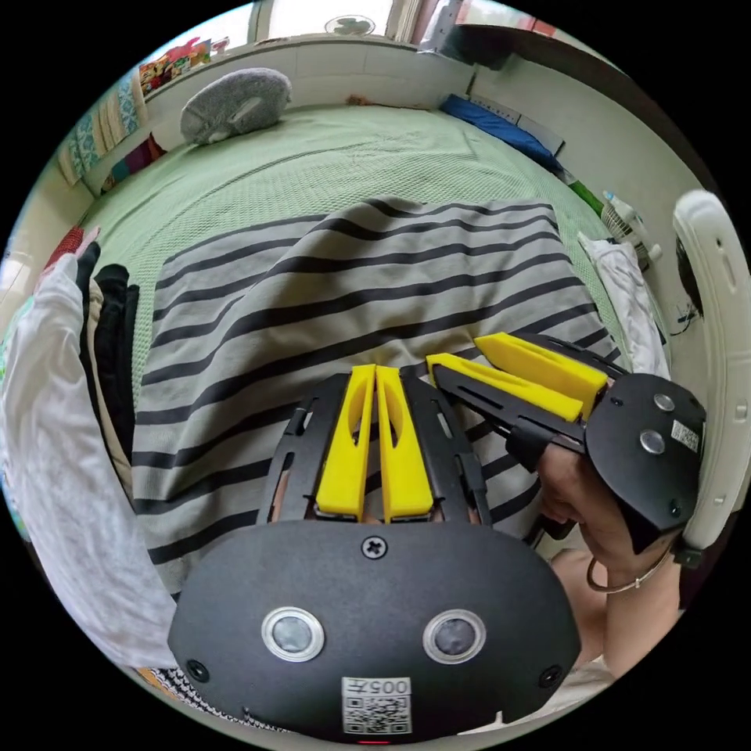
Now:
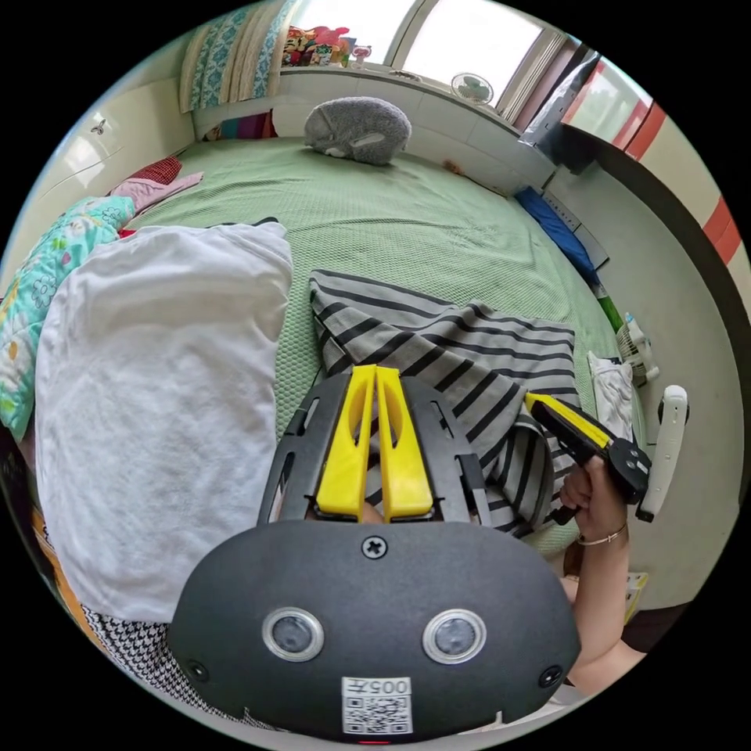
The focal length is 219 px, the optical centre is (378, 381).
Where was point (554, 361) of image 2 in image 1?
[534, 245]
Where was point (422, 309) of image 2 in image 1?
[293, 236]
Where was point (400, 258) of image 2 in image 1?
[275, 196]
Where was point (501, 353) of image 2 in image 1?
[443, 253]
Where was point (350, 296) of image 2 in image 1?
[195, 269]
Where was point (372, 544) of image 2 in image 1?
on the gripper
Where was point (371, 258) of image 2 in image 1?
[237, 213]
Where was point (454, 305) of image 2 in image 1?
[347, 213]
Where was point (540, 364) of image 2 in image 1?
[515, 254]
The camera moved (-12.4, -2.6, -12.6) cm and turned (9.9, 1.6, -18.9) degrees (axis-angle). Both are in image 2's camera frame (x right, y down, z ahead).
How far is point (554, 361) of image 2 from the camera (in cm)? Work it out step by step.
Match in image 1: (534, 245)
Lens distortion: too large to triangulate
Depth ≈ 39.0 cm
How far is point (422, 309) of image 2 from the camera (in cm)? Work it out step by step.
Match in image 1: (293, 236)
Lens distortion: too large to triangulate
Depth ≈ 35.5 cm
